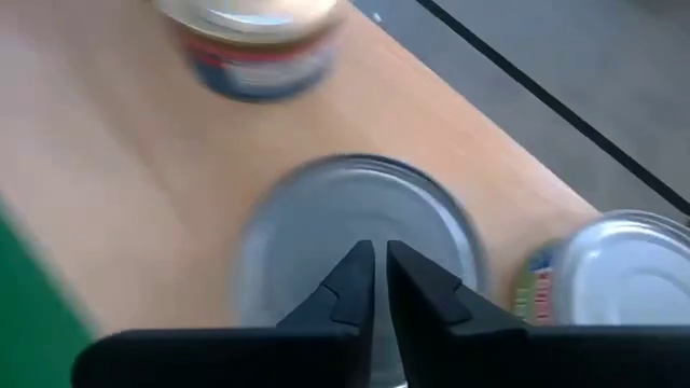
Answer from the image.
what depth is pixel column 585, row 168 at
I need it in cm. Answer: 129.9
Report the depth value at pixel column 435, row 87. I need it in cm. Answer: 19.8
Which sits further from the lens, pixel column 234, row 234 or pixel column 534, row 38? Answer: pixel column 534, row 38
